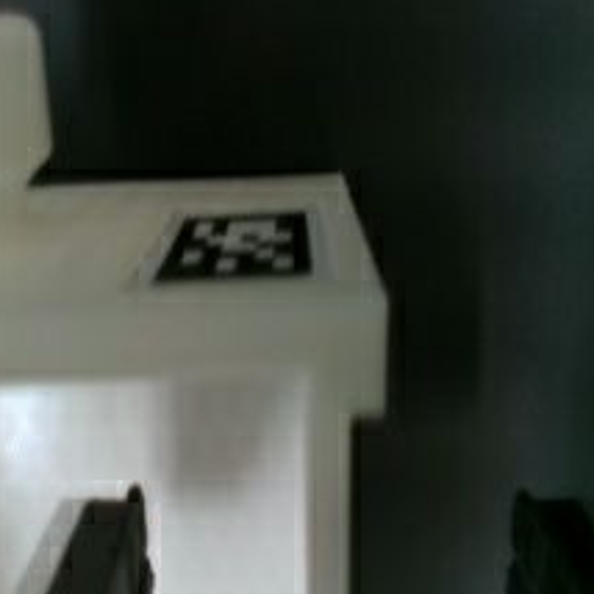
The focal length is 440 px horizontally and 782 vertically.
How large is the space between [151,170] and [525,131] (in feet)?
0.24

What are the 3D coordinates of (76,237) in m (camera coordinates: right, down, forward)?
(-0.033, -0.005, 0.066)

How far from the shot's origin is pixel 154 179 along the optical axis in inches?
3.42

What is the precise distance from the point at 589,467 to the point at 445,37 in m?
0.07

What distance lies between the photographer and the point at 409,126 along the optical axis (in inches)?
3.38

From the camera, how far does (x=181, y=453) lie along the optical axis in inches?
3.78

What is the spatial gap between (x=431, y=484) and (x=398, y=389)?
0.02 metres

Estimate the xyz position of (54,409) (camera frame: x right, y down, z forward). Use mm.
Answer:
(-51, 13, 93)

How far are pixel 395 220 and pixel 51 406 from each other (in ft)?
0.25

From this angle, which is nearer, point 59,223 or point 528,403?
point 59,223

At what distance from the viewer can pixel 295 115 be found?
0.09 meters

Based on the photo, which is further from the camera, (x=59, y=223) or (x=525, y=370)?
(x=525, y=370)

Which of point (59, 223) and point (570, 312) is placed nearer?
point (59, 223)

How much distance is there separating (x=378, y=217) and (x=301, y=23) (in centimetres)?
2.6

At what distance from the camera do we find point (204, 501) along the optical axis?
9.8cm

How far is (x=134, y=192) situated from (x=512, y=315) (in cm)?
7.8

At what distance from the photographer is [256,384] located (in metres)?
0.09

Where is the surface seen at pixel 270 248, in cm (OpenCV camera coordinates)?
(-0.4, -0.4, 6.0)

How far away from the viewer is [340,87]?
0.277 feet

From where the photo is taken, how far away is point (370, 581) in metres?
0.10

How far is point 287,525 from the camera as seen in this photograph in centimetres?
10.0
